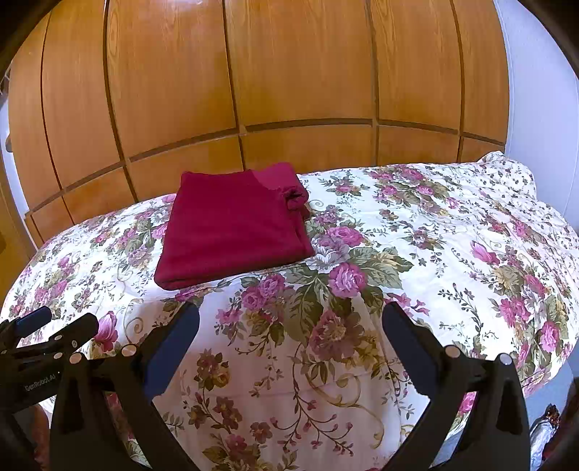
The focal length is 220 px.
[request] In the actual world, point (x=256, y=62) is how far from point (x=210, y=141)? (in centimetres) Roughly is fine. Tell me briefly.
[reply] The estimated distance from point (x=210, y=141) to point (x=256, y=62) is 25 centimeters.
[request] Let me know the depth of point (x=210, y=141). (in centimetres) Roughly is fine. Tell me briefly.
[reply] The range from the camera to point (x=210, y=141) is 54 centimeters.
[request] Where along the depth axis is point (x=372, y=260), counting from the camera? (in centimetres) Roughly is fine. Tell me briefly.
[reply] The depth of point (x=372, y=260) is 28 centimeters.
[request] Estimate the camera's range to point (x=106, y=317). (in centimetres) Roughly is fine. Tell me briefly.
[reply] Point (x=106, y=317) lies at roughly 23 centimeters from the camera.
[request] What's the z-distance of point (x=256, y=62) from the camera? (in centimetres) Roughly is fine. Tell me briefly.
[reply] The distance between the lens and point (x=256, y=62) is 42 centimeters.
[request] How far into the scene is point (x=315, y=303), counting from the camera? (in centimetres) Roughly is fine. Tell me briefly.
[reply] Looking through the camera, point (x=315, y=303) is about 23 centimeters away.
